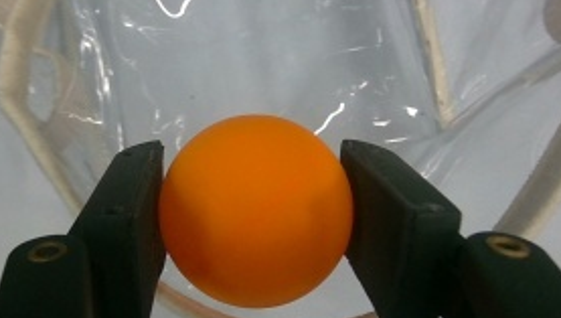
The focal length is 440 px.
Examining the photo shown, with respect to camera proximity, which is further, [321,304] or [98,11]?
[98,11]

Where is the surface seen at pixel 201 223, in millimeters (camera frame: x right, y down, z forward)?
(-16, 13, 88)

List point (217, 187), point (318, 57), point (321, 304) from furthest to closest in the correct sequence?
1. point (318, 57)
2. point (321, 304)
3. point (217, 187)

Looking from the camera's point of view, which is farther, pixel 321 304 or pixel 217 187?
pixel 321 304

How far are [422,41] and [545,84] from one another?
0.084m

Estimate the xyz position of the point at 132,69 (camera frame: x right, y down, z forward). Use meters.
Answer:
(-0.108, -0.065, 0.313)

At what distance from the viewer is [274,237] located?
8.7 cm

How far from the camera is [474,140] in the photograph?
31.2cm

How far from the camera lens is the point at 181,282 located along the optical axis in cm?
29.5

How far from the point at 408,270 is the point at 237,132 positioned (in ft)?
0.145

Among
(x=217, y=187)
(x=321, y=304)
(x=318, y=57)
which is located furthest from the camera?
(x=318, y=57)

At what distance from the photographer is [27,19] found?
102 mm

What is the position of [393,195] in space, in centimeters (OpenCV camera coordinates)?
(2.0, 0.7, 8.3)

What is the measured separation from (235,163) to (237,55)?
23.7 cm

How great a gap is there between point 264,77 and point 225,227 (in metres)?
0.238

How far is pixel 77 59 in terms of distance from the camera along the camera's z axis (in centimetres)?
30.5

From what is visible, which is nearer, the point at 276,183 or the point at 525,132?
the point at 276,183

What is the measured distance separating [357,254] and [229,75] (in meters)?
0.236

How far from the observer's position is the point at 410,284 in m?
0.081

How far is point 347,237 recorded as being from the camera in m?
0.097

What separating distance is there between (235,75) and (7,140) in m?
0.176

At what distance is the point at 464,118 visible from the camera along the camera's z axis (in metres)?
0.313

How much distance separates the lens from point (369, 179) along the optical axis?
0.093 meters
